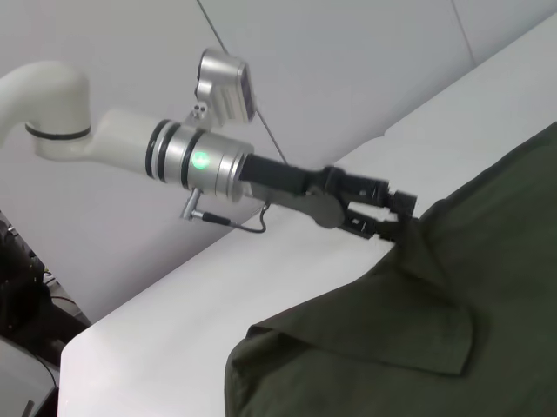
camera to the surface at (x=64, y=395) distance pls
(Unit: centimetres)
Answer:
about 63.4 centimetres
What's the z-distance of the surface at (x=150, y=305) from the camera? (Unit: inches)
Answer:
about 29.1 inches
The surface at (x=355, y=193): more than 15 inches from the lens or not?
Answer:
yes
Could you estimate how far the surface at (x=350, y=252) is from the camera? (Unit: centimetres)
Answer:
about 59.1 centimetres
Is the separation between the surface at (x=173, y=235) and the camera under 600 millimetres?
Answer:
no
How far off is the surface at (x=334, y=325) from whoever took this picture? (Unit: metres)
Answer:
about 0.475 metres
